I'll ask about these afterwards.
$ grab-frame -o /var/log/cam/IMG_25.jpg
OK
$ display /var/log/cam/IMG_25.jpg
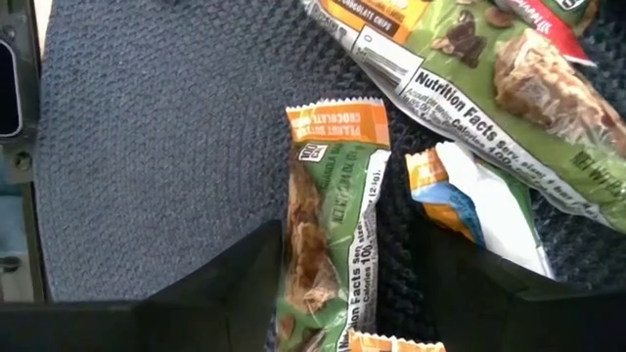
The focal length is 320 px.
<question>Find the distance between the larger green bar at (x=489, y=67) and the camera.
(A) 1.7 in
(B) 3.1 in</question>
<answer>(B)</answer>
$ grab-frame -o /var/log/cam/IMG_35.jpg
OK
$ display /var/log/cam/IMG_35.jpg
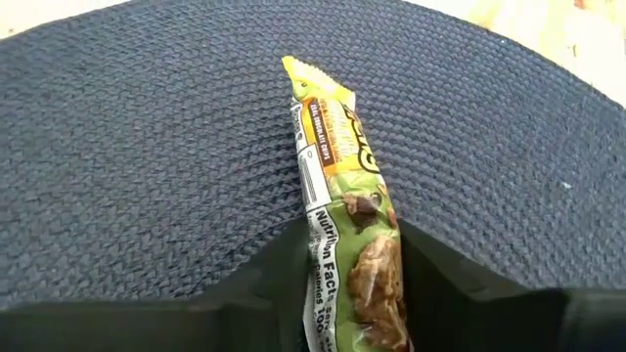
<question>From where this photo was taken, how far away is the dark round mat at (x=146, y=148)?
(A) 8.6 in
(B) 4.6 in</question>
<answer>(B)</answer>
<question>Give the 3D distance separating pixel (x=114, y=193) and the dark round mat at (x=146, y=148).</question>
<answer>0.8 in</answer>
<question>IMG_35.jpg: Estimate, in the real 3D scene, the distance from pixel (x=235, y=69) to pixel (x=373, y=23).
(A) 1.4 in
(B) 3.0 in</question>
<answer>(B)</answer>
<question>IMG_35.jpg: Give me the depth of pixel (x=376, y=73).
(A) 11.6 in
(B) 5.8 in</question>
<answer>(B)</answer>
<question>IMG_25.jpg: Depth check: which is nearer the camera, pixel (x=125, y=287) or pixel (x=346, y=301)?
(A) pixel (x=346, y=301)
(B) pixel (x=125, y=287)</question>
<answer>(A)</answer>
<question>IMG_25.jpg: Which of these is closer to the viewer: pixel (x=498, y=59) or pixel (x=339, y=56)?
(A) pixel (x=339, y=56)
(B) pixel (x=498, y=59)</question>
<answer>(B)</answer>
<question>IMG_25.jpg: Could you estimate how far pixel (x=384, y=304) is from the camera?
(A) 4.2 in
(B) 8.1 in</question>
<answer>(A)</answer>
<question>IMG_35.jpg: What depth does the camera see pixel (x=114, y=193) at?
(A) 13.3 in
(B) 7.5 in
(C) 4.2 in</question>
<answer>(C)</answer>
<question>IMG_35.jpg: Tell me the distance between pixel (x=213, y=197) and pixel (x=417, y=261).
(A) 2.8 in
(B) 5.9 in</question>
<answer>(A)</answer>
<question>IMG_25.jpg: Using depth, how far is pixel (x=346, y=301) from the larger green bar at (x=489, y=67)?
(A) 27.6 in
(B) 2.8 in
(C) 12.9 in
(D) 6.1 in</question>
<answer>(B)</answer>
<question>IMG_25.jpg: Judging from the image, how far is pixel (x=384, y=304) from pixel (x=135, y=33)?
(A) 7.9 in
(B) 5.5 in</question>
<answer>(B)</answer>
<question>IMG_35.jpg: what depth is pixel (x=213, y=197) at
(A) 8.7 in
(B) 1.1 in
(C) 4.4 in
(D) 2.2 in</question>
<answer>(C)</answer>
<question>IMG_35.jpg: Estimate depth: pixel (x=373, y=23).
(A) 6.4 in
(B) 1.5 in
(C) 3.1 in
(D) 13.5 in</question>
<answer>(A)</answer>
